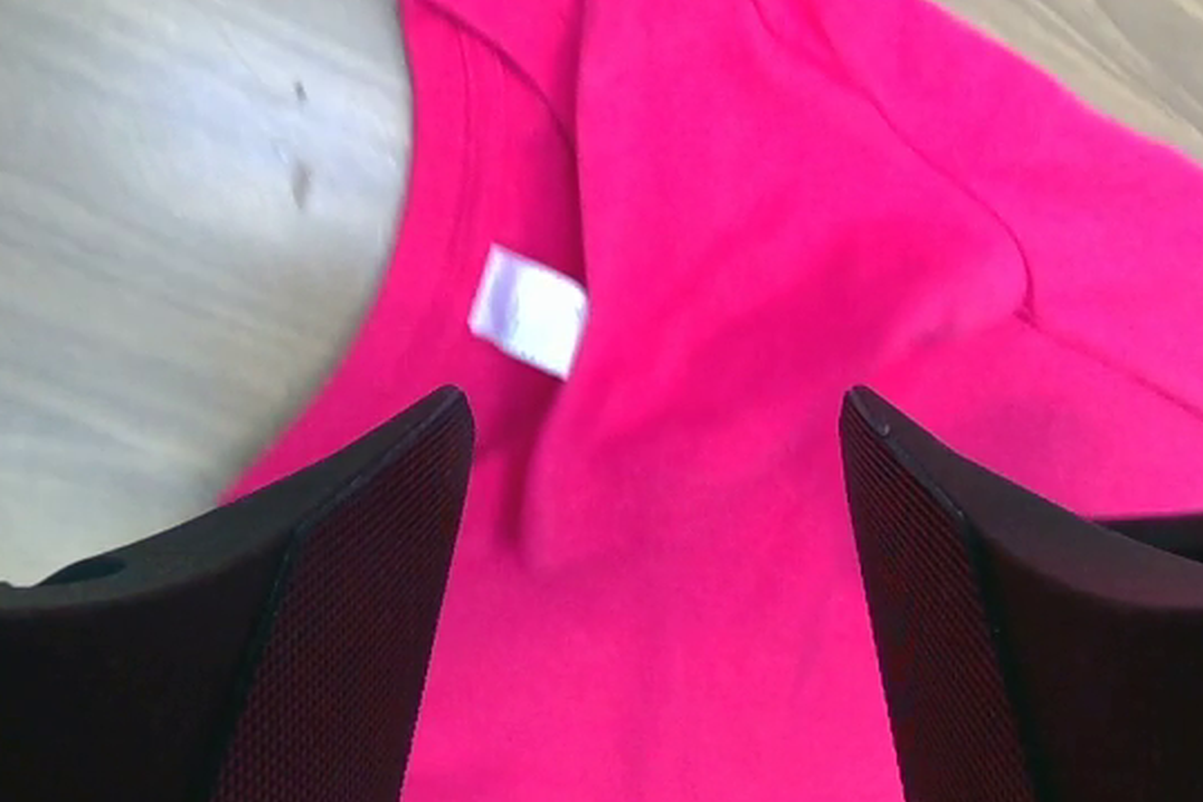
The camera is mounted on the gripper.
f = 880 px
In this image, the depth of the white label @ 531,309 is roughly 25.2cm.
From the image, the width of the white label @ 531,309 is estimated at 3.2cm.
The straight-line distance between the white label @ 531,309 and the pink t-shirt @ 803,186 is 10.9cm.
